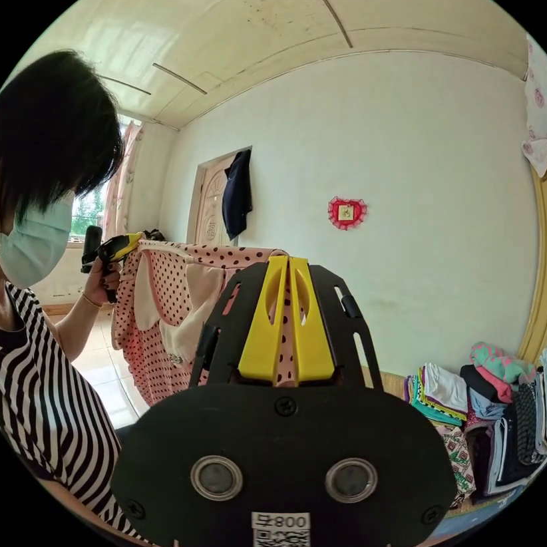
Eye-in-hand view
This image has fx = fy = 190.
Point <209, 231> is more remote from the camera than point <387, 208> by 1.20 metres.
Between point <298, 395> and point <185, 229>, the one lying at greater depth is point <185, 229>.
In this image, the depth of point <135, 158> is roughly 2.29 metres.
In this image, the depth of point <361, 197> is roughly 1.11 metres.
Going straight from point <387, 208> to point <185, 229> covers 2.39 metres.
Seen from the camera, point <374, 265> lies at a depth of 1.10 metres.
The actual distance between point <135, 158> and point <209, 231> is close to 2.07 metres.
